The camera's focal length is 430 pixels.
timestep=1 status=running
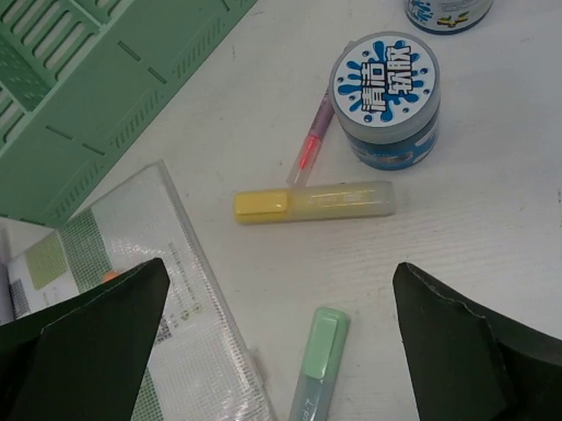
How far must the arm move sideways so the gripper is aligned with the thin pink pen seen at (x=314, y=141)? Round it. right by 2 cm
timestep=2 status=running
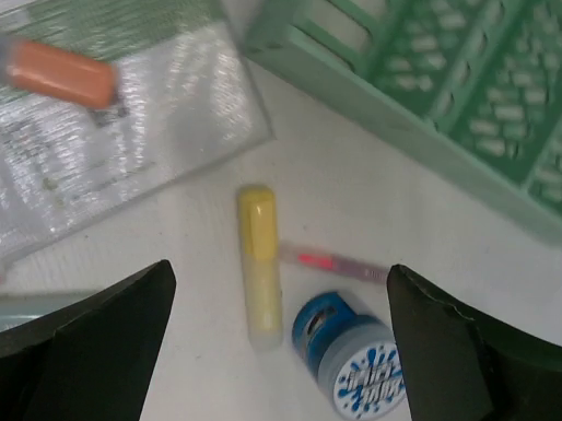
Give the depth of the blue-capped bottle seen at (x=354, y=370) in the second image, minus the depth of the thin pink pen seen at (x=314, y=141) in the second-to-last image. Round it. -5 cm
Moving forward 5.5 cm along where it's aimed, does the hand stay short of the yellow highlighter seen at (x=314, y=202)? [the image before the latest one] yes
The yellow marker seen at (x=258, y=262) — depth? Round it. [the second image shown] 28 cm
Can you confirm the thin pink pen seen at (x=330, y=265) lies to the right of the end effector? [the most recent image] yes
